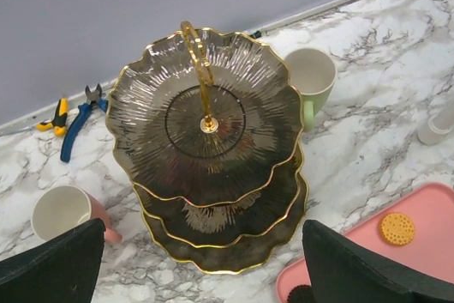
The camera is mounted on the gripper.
Question: Which way along the image's horizontal axis does the yellow cookie at <397, 227> need to go to meet the pink mug at <65, 206>? Reply with left or right.
Answer: left

Question: Is the yellow cookie at <397, 227> under 0.08 m wide? Yes or no?
Answer: yes

